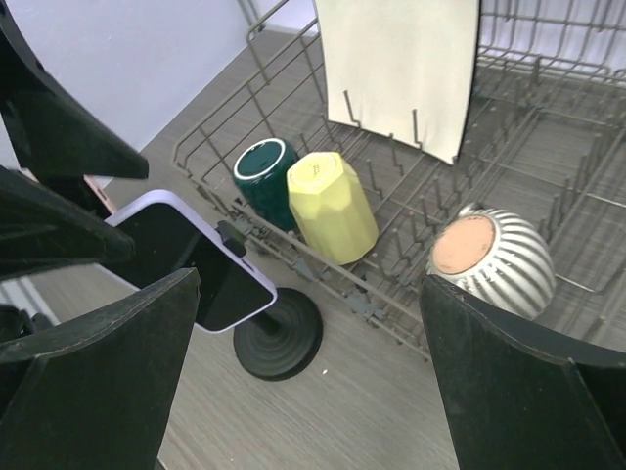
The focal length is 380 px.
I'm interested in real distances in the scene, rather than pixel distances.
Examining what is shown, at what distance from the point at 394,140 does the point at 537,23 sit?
260 millimetres

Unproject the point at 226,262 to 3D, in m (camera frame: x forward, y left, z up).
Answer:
(0.289, 0.066, -0.021)

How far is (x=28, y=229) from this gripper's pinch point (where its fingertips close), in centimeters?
13.2

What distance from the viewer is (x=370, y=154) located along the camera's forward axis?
22.21 inches

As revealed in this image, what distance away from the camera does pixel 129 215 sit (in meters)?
0.238

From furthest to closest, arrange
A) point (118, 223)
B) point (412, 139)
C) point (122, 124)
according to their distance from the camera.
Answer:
point (122, 124), point (412, 139), point (118, 223)

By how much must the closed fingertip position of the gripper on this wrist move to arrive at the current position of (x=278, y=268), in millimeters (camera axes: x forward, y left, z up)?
(364, 45, -28)

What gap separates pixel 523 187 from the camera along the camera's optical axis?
0.460 metres

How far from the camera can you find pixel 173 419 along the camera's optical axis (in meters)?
0.449

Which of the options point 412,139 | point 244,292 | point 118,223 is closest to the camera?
point 118,223

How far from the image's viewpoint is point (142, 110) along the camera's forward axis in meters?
0.808

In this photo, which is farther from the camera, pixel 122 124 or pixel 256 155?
pixel 122 124

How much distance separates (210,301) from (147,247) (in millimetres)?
78

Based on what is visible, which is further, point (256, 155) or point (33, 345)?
point (256, 155)

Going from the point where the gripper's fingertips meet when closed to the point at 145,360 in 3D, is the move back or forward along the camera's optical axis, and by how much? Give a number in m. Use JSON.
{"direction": "back", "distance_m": 0.046}

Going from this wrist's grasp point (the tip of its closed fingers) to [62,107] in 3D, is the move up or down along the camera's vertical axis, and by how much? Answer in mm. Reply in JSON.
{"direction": "up", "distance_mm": 93}

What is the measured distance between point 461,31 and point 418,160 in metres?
0.173

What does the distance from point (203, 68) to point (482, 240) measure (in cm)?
78.9

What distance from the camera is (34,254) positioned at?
0.182 metres

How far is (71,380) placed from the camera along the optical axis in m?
0.073

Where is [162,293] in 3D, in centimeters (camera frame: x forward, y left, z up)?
(11.5, 4.6, -1.8)

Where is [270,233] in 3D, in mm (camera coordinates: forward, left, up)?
(497, 57, 1)

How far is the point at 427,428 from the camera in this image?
364 millimetres

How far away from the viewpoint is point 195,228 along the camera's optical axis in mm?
259

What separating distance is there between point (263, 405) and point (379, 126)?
37.8 centimetres

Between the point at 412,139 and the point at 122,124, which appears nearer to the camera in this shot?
the point at 412,139

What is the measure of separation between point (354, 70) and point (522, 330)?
46.3cm
